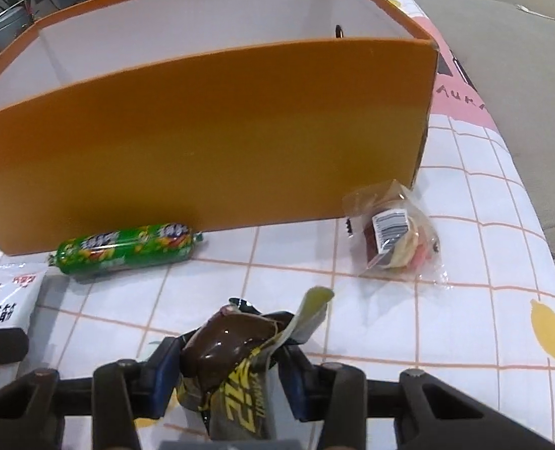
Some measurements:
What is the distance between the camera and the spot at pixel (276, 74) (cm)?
The camera sees the spot at pixel (276, 74) at a depth of 15.7 cm.
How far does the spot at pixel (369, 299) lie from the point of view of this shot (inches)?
The depth of the spot at pixel (369, 299) is 7.8 in.
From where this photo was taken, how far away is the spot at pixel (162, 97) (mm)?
The depth of the spot at pixel (162, 97) is 158 mm.
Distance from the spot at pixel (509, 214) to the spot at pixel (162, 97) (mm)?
From the spot at pixel (162, 97) to the spot at pixel (509, 214) it is 232 mm.
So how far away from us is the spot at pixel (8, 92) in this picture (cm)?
The range from the camera to the spot at pixel (8, 92) is 24.4 cm.
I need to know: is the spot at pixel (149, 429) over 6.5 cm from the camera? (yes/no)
Yes.
